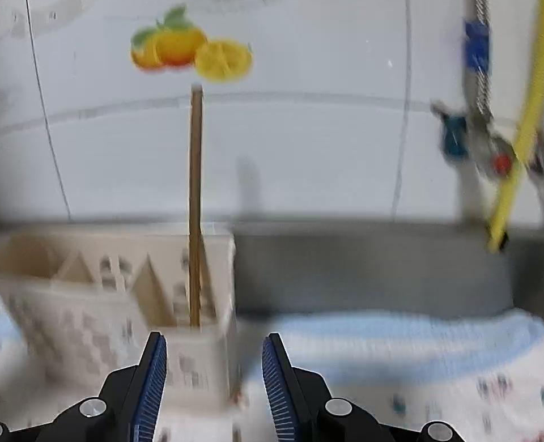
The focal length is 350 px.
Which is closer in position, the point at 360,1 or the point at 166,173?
the point at 360,1

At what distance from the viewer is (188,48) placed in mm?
257

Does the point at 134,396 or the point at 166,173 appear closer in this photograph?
the point at 134,396

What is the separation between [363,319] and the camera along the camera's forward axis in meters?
0.350

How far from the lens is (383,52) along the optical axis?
258mm

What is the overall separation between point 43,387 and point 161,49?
0.334 m

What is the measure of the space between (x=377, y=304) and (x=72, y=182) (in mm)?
339

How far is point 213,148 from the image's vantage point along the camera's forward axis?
0.984 ft

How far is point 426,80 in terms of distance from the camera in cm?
26.8

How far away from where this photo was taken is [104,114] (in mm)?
280

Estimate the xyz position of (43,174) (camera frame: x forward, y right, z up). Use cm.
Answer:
(30.5, -23.3, 5.4)

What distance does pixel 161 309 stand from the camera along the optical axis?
264 mm

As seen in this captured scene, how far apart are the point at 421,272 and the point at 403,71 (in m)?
0.192

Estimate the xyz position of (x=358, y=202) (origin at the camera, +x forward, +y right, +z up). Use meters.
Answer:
(0.325, 0.082, 0.018)

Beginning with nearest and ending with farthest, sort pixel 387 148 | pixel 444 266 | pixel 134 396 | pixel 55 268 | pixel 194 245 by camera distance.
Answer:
pixel 134 396 → pixel 194 245 → pixel 55 268 → pixel 387 148 → pixel 444 266

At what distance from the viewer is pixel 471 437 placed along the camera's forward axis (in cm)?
22.8

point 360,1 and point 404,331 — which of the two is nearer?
point 360,1

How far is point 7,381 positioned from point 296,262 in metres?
0.324

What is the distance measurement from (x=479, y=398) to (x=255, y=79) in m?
0.355

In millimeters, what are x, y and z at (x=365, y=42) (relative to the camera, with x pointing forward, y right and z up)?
(255, 82, 147)

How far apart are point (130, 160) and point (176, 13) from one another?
0.141 m

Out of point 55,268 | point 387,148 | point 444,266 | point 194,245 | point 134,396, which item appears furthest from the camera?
point 444,266

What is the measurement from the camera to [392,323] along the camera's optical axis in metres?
0.348
